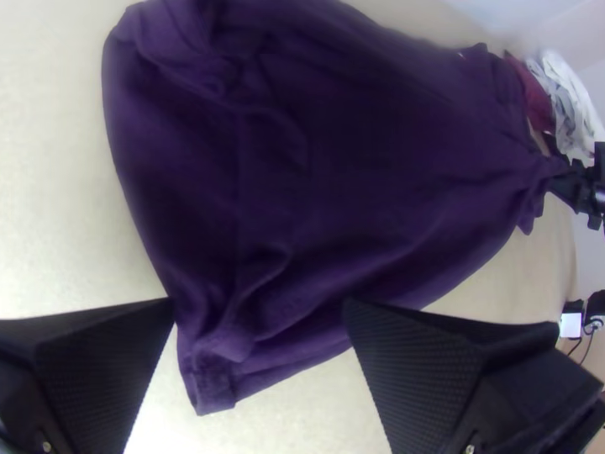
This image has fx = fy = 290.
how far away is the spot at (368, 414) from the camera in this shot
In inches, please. roughly 6.2 in
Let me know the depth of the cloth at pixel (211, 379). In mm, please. roughly 117 mm
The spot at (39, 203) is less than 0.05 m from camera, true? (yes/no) no
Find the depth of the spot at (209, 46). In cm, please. roughly 12.5 cm
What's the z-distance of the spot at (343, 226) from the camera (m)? roughly 0.147 m
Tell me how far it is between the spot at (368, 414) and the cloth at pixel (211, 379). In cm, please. roughly 10.9 cm
